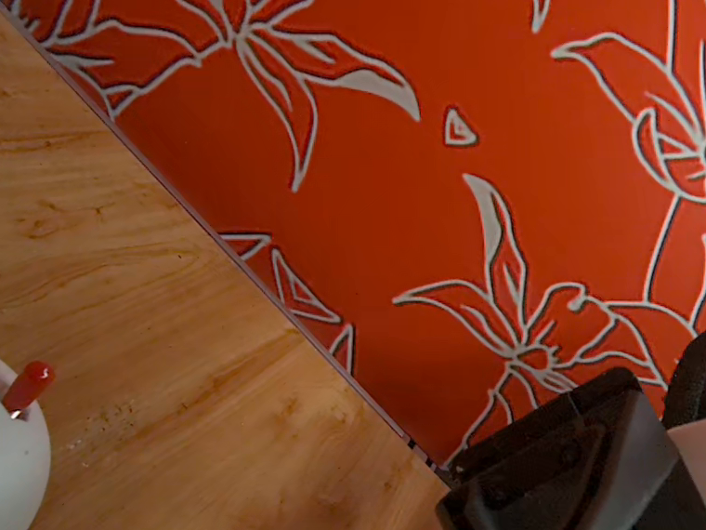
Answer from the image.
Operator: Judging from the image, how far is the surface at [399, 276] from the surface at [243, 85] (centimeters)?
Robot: 26.1
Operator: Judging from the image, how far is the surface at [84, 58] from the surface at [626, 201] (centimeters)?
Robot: 63.1
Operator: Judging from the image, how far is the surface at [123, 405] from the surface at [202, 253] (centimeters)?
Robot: 22.2
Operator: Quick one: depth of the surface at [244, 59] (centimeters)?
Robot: 79.4
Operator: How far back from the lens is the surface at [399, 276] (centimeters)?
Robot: 77.6
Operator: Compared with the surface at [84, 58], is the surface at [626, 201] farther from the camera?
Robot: No
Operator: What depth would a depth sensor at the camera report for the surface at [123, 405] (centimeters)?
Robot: 51.4
